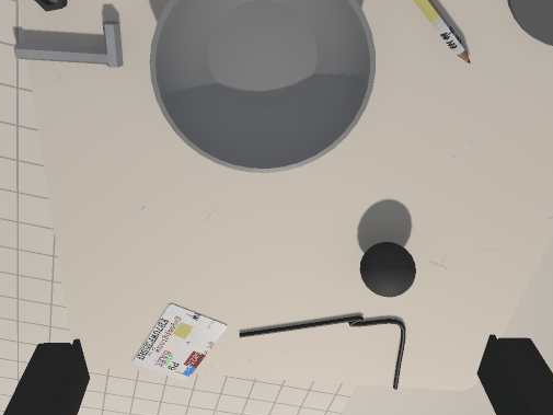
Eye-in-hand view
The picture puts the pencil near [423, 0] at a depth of 26.4 centimetres.
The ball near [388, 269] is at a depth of 33.9 centimetres.
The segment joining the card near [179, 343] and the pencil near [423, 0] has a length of 33.0 centimetres.
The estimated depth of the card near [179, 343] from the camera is 42.7 centimetres.
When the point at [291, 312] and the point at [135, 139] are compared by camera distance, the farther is the point at [291, 312].
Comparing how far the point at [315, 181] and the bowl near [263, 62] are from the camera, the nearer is the bowl near [263, 62].
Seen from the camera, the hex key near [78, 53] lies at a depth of 27.3 centimetres.
